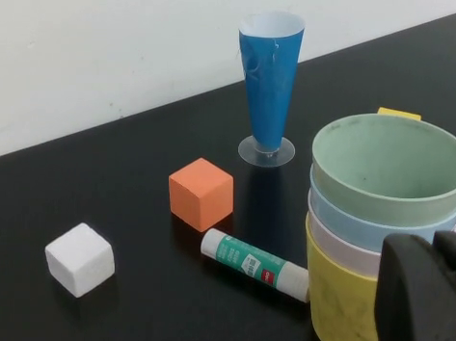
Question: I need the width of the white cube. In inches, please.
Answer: 1.7 inches

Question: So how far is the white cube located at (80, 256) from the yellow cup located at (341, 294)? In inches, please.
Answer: 7.0 inches

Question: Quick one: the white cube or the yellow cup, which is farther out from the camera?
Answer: The white cube

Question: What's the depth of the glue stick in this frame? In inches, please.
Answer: 15.4 inches

